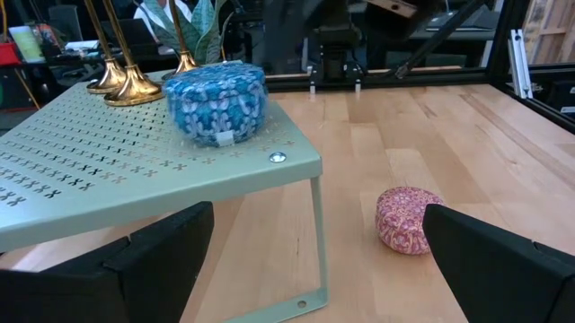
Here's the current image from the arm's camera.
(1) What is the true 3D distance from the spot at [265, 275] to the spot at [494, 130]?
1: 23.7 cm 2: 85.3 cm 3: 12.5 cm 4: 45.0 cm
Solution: 4: 45.0 cm
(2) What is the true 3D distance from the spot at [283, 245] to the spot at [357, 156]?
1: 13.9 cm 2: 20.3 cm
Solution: 2: 20.3 cm
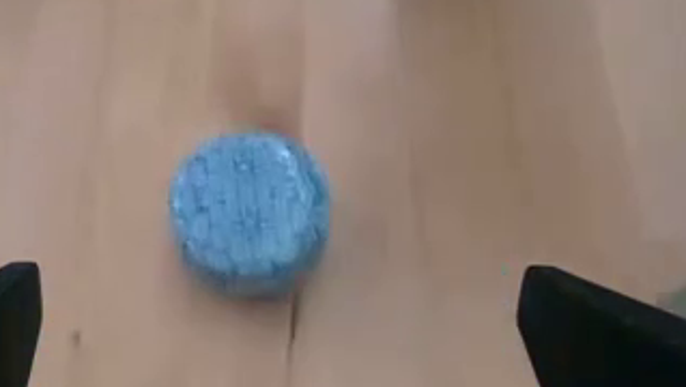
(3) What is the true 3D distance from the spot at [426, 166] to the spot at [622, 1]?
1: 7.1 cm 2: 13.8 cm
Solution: 2: 13.8 cm
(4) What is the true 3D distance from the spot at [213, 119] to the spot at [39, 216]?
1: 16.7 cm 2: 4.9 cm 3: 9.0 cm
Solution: 3: 9.0 cm
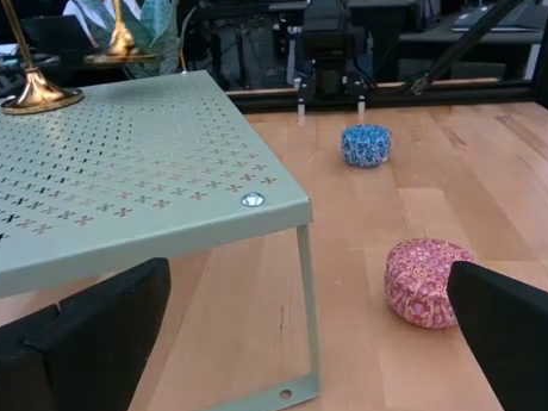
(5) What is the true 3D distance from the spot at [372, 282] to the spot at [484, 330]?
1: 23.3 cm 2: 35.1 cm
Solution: 1: 23.3 cm
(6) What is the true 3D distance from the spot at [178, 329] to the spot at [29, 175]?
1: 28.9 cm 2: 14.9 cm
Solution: 2: 14.9 cm
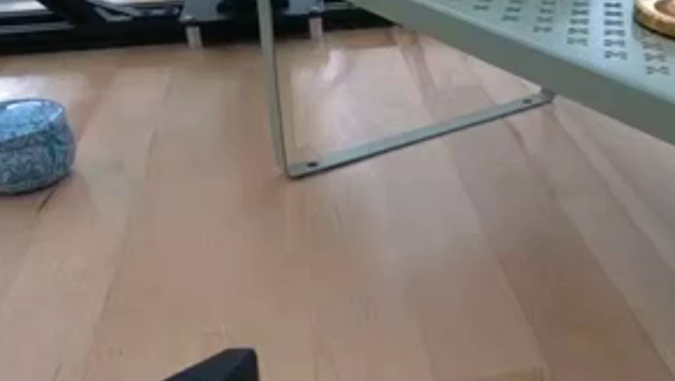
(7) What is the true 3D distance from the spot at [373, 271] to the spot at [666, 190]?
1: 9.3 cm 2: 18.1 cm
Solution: 2: 18.1 cm
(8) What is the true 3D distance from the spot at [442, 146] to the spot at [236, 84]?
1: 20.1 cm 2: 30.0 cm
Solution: 1: 20.1 cm
